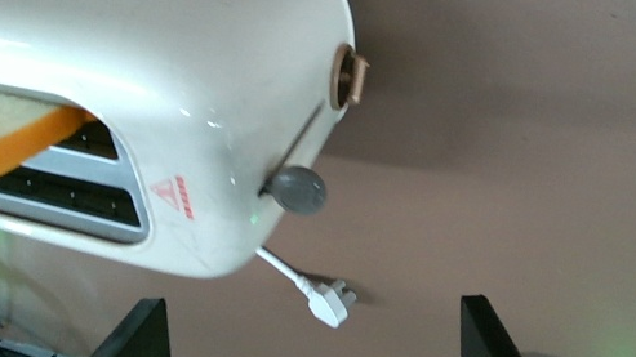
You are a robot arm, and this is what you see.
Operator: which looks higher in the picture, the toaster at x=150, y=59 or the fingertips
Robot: the toaster at x=150, y=59
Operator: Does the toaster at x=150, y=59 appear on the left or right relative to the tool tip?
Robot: left
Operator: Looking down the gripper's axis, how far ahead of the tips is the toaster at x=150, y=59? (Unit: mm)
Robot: roughly 41 mm
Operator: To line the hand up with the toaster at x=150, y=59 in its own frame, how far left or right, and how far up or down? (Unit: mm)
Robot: left 66 mm; up 73 mm
